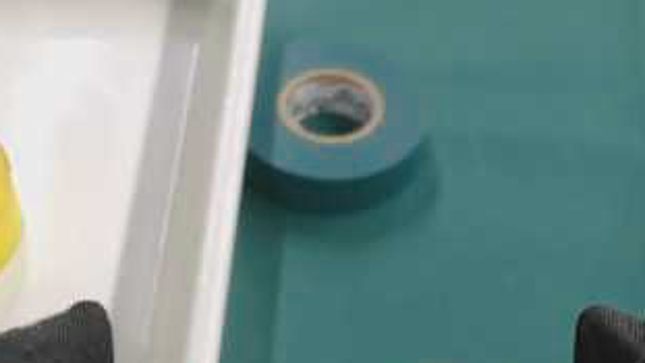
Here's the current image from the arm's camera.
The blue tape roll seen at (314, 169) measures 6 centimeters across.
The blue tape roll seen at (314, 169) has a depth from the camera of 45 centimeters.
